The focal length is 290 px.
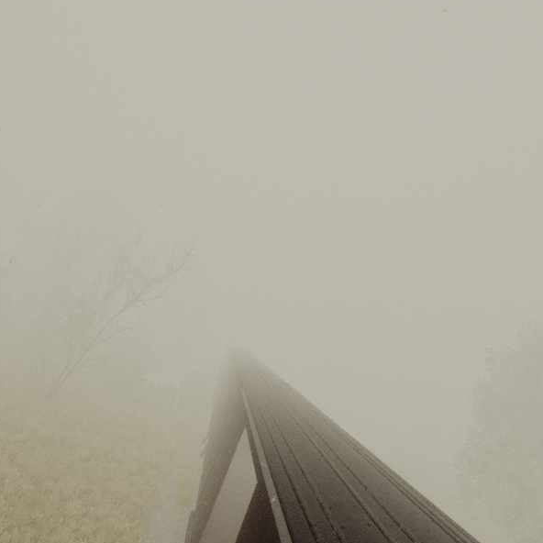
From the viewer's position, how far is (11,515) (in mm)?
7858

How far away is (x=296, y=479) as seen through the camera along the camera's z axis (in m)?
3.73

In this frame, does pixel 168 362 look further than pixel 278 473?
Yes

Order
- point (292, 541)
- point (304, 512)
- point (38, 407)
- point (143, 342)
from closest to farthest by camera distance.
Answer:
point (292, 541)
point (304, 512)
point (38, 407)
point (143, 342)

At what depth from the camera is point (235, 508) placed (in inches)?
369

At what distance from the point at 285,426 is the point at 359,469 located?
171 cm

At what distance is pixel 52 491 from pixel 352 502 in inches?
421

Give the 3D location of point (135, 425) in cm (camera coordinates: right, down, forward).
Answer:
(-746, 847, 1608)

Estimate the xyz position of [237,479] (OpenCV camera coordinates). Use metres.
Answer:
(-1.33, 8.08, 11.35)

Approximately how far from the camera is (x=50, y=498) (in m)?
9.04

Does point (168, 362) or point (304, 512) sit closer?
point (304, 512)

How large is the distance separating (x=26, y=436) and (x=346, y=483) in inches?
508

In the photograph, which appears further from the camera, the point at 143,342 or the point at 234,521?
the point at 143,342

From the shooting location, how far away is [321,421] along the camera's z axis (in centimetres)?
768

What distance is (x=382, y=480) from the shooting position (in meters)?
4.58

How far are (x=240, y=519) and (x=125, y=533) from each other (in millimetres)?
3461

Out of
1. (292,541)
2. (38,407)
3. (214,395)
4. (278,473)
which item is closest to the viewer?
(292,541)

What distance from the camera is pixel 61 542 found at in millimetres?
7721

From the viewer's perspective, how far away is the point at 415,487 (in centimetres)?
2747
